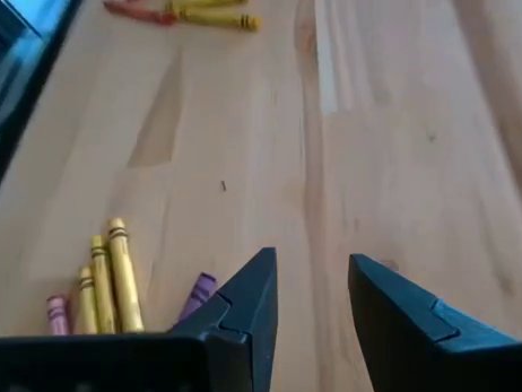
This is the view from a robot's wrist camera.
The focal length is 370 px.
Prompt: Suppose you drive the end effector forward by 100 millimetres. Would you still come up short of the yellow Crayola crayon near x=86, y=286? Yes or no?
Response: No.

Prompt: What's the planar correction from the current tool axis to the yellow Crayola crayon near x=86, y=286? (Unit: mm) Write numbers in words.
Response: One hundred sixteen millimetres left and fifty-one millimetres down.

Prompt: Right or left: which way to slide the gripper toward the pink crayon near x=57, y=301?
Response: Left.

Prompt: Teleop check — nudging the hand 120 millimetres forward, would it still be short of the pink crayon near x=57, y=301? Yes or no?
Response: No.

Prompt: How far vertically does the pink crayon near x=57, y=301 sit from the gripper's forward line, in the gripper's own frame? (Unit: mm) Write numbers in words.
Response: Fifty-eight millimetres down.

